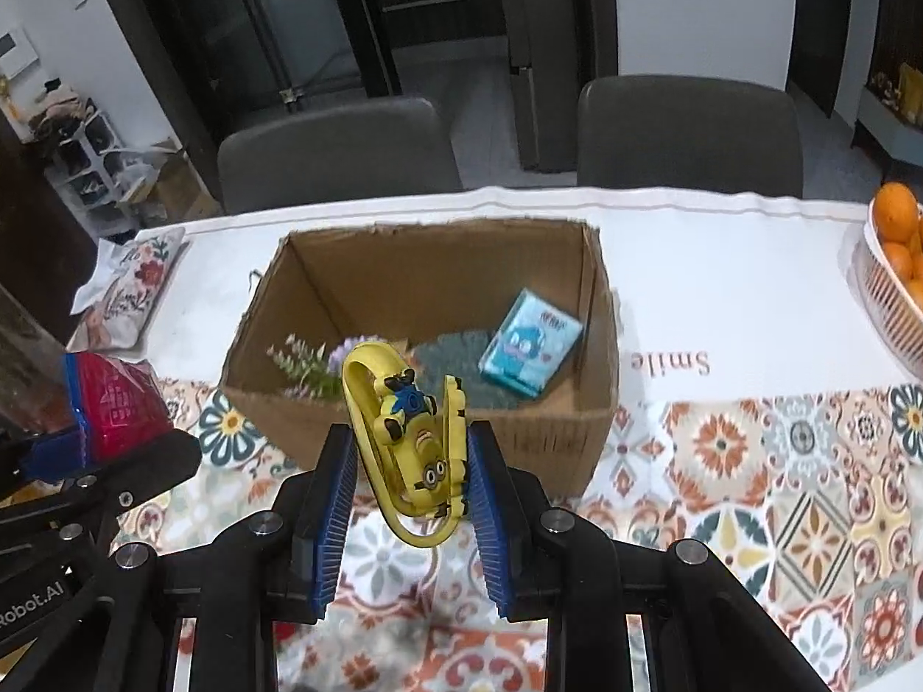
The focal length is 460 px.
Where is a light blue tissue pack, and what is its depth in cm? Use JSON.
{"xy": [538, 334], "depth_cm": 32.8}
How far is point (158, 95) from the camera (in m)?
1.37
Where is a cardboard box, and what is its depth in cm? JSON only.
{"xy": [410, 281], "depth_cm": 36.1}
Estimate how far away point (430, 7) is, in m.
2.62
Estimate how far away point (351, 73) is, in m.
1.40
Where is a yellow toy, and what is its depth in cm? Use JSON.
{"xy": [410, 450], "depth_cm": 11.1}
